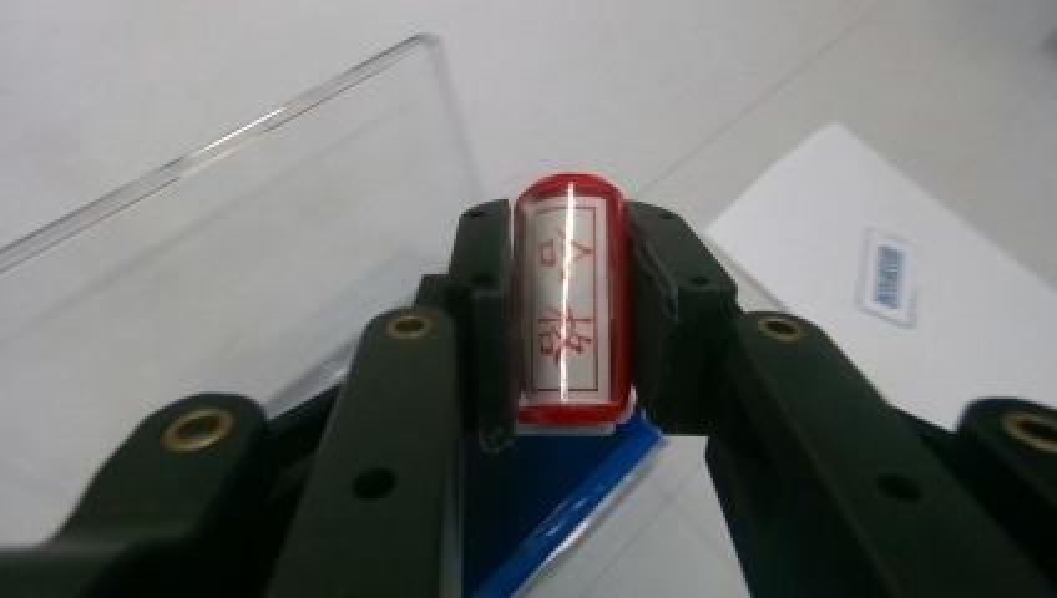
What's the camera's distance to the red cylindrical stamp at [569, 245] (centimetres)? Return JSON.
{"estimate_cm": 10.3}
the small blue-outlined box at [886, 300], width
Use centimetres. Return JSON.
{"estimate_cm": 2.4}
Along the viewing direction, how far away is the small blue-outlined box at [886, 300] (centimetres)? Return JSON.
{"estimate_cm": 22.5}
